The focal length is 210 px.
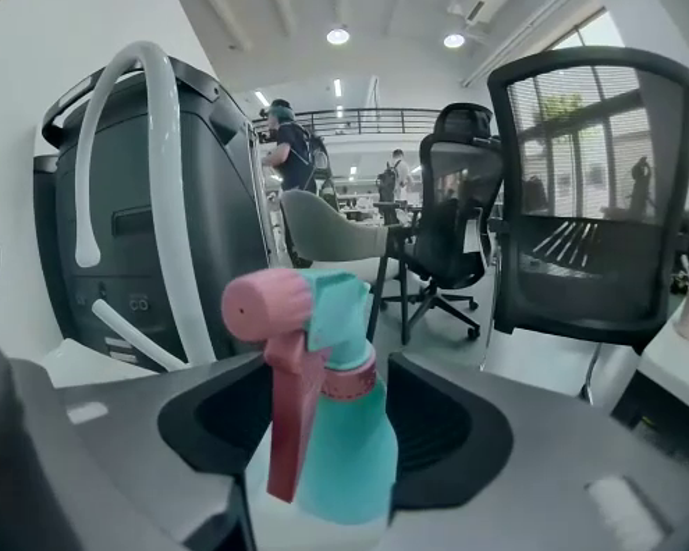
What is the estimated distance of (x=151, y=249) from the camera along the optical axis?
303 mm

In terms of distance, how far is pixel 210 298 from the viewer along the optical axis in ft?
1.25

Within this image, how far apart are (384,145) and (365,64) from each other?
8.337 feet

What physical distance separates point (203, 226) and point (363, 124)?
631.6 centimetres

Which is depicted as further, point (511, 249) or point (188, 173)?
point (511, 249)

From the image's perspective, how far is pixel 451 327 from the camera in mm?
1202

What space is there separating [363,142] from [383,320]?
5388 mm

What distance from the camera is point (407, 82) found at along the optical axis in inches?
171.49

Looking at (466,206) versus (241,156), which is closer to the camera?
(241,156)

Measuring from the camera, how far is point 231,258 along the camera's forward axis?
0.44 meters

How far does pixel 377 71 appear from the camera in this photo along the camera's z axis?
14.062ft

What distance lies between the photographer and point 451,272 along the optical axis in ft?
3.13

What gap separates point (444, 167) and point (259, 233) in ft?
2.52

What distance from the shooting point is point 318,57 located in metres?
4.06

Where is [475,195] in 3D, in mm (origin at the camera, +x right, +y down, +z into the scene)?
(594, -346, 822)

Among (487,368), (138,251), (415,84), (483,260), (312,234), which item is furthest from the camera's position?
(415,84)

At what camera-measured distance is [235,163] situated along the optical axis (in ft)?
1.41

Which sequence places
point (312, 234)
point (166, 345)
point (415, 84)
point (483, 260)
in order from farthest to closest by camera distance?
point (415, 84)
point (483, 260)
point (312, 234)
point (166, 345)

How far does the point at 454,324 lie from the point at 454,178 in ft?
2.82

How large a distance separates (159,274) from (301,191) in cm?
48.7

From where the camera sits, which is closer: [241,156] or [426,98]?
[241,156]

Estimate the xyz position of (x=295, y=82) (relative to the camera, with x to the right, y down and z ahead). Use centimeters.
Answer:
(-140.3, -574.1, 466.8)

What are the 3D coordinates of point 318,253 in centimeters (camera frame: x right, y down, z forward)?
(-9.7, -7.9, 76.2)
